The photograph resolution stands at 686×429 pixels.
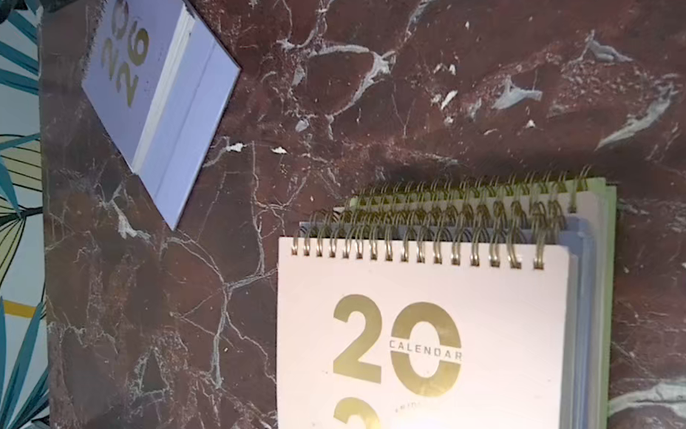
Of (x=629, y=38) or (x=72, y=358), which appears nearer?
(x=629, y=38)

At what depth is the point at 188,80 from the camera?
0.464m

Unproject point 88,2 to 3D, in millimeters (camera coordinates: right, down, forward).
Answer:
(-263, -203, 610)

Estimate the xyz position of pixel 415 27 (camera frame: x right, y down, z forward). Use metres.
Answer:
(0.043, -0.097, 0.296)

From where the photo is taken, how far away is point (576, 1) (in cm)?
23.1

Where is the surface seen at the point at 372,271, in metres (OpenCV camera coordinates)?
(0.014, 0.024, 0.221)

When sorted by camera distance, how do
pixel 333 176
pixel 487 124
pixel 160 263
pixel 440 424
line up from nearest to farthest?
1. pixel 440 424
2. pixel 487 124
3. pixel 333 176
4. pixel 160 263

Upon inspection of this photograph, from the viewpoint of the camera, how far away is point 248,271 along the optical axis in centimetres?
39.8

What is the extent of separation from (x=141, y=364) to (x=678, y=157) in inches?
19.48

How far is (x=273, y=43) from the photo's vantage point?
38.6 cm

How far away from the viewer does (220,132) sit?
42.9 cm

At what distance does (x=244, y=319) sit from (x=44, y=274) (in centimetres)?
42.4

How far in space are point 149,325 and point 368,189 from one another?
0.301m

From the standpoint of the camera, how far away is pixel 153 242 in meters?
0.503

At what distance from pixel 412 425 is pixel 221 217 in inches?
10.58

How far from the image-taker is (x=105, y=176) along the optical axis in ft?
1.900

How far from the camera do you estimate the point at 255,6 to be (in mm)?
403

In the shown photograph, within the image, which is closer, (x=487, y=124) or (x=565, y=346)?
(x=565, y=346)

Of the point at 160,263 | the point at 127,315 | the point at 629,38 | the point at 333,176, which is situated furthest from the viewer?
the point at 127,315

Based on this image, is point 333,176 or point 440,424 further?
point 333,176

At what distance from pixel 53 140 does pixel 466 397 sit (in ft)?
2.127

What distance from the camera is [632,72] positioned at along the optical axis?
0.689 ft

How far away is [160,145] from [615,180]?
0.403 m
